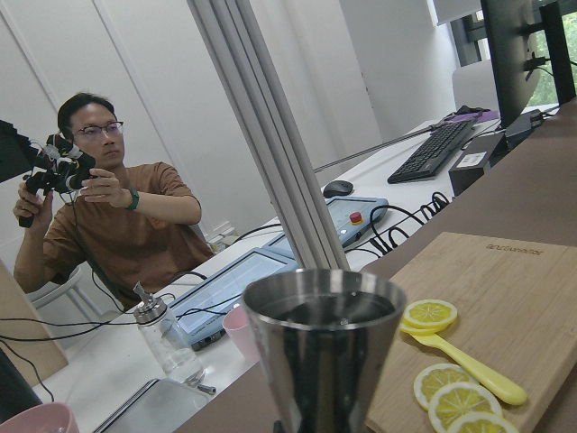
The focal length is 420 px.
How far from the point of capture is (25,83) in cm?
195.9

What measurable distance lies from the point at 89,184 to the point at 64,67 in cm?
133.7

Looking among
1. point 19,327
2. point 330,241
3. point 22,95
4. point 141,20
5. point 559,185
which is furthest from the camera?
point 141,20

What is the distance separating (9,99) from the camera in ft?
6.317

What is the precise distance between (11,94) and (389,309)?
7.586 ft

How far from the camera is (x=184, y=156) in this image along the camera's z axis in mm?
2420

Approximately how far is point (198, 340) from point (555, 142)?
80.0 cm

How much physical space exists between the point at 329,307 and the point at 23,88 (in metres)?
2.302

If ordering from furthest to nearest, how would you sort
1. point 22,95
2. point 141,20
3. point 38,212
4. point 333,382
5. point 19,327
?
point 141,20
point 22,95
point 38,212
point 19,327
point 333,382

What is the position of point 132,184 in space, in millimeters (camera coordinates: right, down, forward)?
(-534, -118, 1436)

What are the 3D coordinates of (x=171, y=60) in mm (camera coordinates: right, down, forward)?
(-661, -890, 2363)

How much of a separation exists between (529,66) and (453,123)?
450mm

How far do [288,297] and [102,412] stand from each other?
0.760 m

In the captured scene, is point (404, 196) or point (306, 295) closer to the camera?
point (306, 295)

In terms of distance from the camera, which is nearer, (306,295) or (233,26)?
(306,295)

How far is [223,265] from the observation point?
3.708 ft

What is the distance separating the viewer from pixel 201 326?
83.6 centimetres

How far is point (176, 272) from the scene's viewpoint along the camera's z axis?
4.708ft

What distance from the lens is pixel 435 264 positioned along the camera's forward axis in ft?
1.855

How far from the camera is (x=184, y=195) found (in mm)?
1409

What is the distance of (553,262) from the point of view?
1.582ft

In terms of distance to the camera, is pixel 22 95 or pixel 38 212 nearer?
pixel 38 212

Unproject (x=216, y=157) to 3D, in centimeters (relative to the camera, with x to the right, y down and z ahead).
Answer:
(-43.9, -37.4, 255.2)
